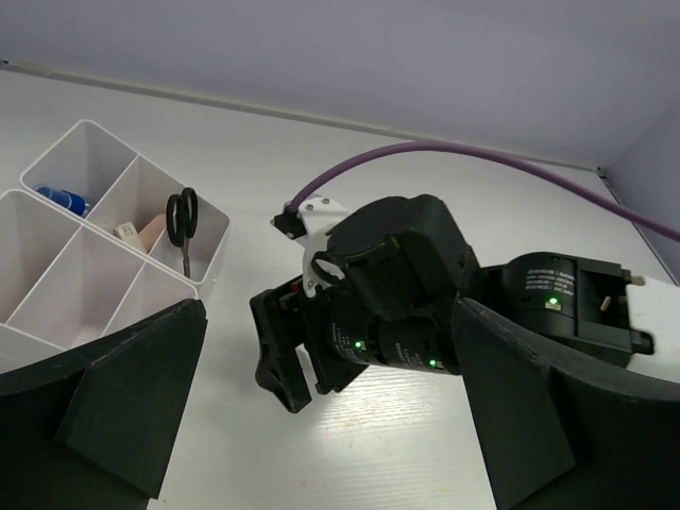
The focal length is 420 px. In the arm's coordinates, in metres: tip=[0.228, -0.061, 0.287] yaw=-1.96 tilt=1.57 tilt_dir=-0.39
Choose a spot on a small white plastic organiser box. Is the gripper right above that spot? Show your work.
Small white plastic organiser box: at (77, 286)
Where the gripper would land: (240, 475)
Gap right in the image ≈ -0.159 m
Gap up in the image ≈ 0.117 m
Image right, in the arm's axes = (cos(yaw), sin(yaw)) = (cos(-1.96), sin(-1.96)) = (-0.379, -0.925)
Image up, in the arm's axes = (-sin(yaw), cos(yaw)) = (0.925, -0.379)
Move = gap right × image right + gap up × image up = -0.159 × (-0.379, -0.925) + 0.117 × (0.925, -0.379) = (0.168, 0.103) m
Target = tip + move = (0.228, -0.061) + (0.168, 0.103) = (0.396, 0.042) m
Length of the move = √(0.168² + 0.103²) = 0.197 m
Lined up (within 0.02 m)? 0.197 ≥ 0.02, so no
